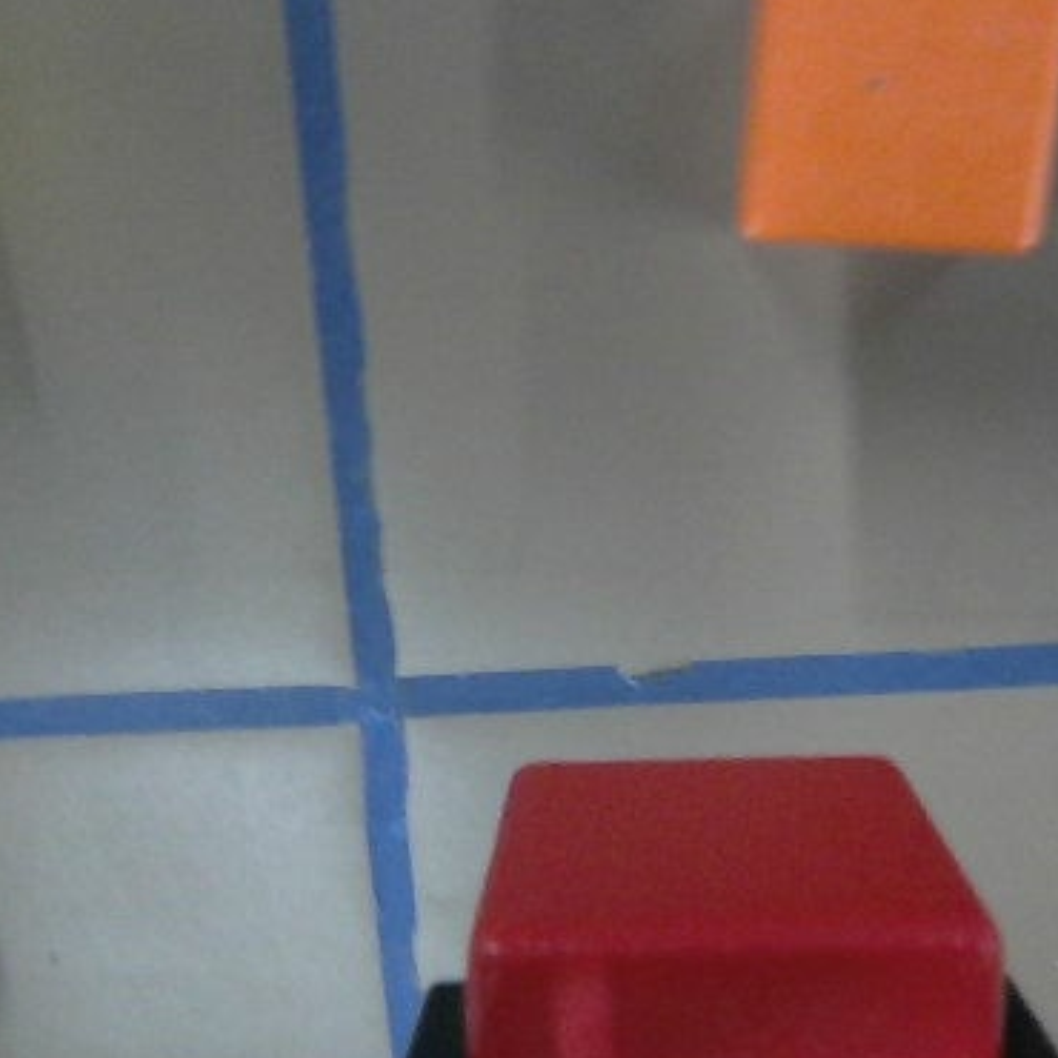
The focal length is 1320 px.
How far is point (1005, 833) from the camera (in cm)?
30.0
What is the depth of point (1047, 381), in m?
0.273
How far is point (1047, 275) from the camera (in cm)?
26.7
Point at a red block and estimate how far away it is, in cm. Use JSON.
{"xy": [736, 1010], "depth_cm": 12.1}
